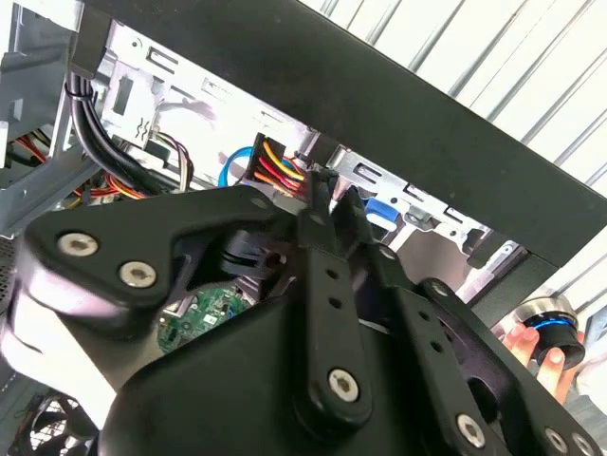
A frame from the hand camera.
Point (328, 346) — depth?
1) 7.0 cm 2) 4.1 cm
1
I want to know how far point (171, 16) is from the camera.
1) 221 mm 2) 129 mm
2
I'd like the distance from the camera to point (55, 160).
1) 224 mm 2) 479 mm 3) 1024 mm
1
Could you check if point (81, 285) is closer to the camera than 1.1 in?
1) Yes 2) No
2
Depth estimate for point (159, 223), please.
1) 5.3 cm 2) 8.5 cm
2
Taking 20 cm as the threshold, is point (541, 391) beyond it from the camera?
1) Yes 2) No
2
